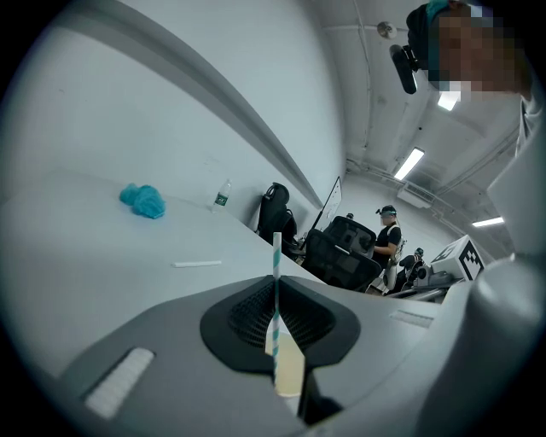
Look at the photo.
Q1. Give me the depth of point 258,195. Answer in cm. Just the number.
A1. 140.3

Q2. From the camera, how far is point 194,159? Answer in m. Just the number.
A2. 0.720

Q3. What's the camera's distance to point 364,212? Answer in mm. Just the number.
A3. 3675

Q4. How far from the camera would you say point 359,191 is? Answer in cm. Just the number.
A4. 381.0

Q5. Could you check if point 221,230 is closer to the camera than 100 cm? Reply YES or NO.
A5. YES.

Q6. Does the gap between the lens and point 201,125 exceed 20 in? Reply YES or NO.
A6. YES.

